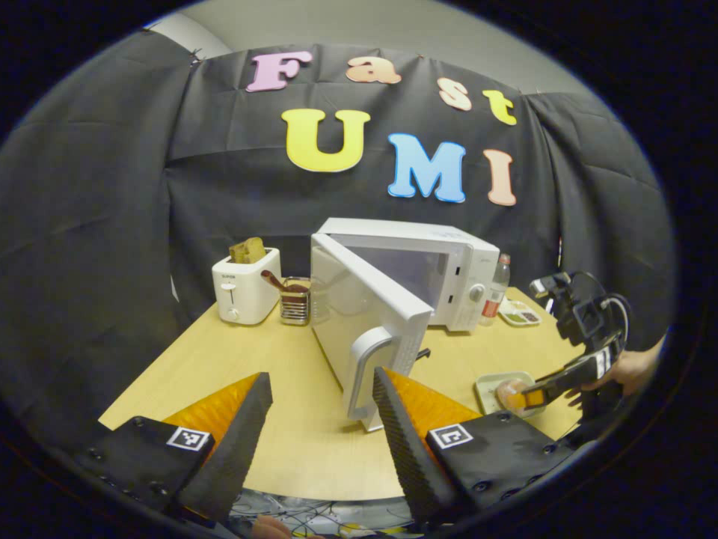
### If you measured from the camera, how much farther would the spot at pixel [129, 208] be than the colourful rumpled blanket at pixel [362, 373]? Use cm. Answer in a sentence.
I can't answer that: there isn't a colourful rumpled blanket in the photo.

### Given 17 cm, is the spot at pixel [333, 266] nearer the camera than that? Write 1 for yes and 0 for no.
0

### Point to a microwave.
[432, 262]

